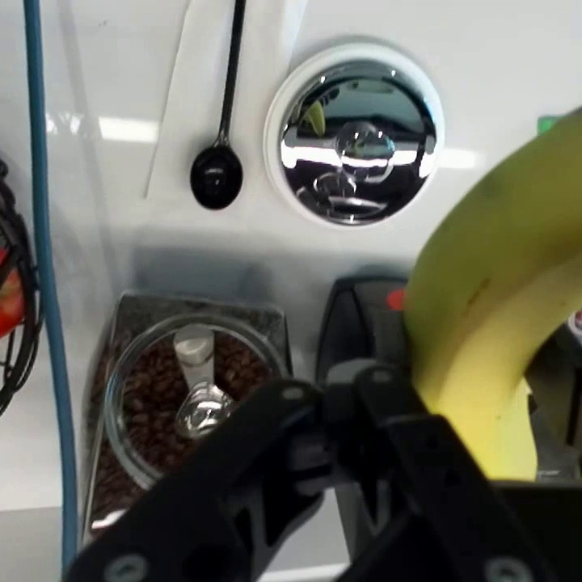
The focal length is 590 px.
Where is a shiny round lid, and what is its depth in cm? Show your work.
Location: (362, 124)
Edge pixels: (328, 220), (387, 64)
Apparent size = sqrt((387 - 328)**2 + (220 - 64)**2) = 167 px
Real size ~ 13.0 cm
Depth = focal length * real size / apparent size = 590 * 13.0 / 167 = 45.9 cm
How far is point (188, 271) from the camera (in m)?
0.51
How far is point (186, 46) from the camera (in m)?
0.43
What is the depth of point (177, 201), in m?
0.48
